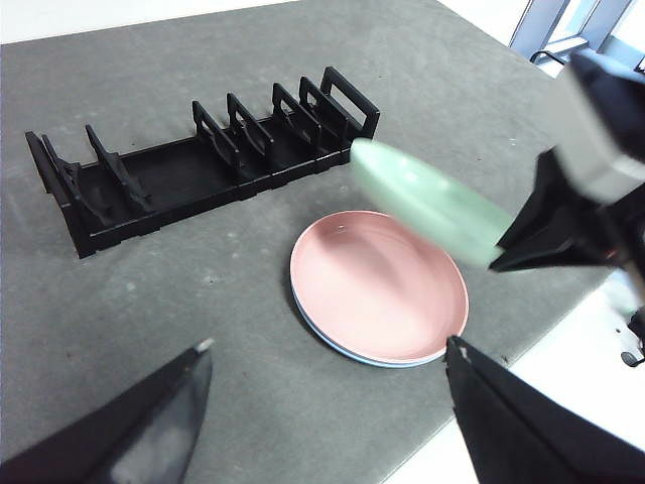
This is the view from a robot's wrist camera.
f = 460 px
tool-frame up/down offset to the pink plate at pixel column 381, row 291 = 0.163 meters down.
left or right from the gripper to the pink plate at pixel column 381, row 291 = Right.
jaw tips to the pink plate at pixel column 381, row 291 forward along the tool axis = 0.361 meters.
